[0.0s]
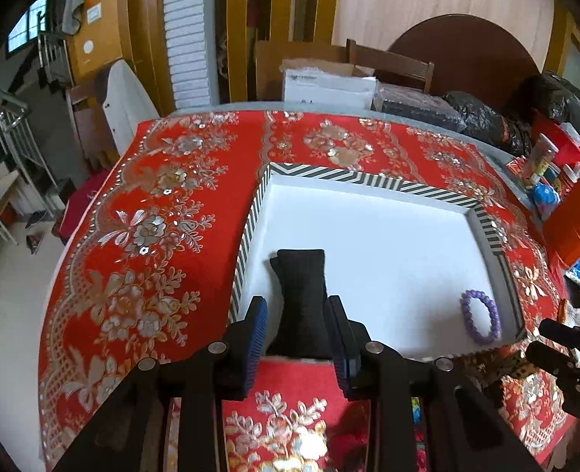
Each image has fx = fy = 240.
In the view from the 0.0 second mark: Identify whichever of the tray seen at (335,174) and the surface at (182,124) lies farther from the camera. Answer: The surface at (182,124)
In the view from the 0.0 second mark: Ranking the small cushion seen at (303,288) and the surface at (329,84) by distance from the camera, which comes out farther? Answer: The surface at (329,84)
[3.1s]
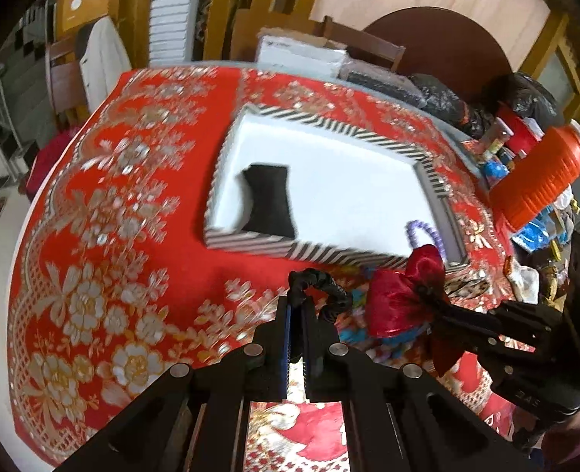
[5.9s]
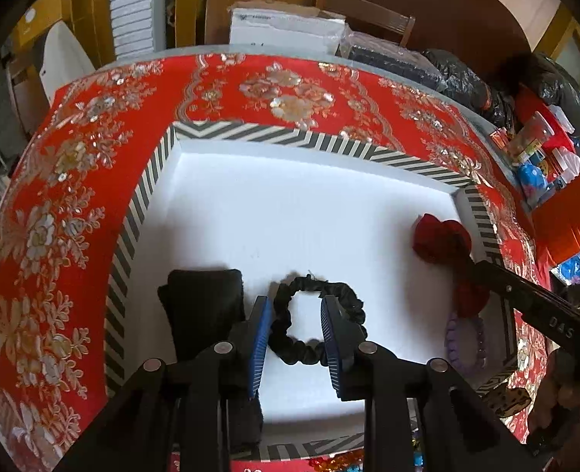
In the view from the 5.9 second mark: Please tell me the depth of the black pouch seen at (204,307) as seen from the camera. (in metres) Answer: 0.12 m
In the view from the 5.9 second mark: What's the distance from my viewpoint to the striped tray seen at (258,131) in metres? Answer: 0.18 m
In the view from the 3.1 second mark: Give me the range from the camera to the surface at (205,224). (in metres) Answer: 0.19 m
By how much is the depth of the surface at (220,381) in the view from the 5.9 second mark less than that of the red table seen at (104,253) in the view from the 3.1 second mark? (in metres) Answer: 0.13 m
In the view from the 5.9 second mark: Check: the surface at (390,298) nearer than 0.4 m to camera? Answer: Yes
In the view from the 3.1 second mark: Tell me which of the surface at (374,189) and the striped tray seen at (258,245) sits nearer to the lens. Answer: The striped tray seen at (258,245)
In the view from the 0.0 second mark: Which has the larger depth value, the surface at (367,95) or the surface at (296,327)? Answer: The surface at (367,95)
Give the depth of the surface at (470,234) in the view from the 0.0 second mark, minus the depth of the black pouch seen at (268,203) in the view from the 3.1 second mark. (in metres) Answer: 0.06 m
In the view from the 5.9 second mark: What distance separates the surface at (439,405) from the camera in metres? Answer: 0.04 m
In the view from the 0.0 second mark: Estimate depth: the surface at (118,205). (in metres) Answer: 0.29 m
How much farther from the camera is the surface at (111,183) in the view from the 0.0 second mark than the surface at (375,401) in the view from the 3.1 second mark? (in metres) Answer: 0.28 m
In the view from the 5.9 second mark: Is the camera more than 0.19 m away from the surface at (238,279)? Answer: No
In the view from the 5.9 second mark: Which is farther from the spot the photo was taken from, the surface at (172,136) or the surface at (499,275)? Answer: The surface at (172,136)
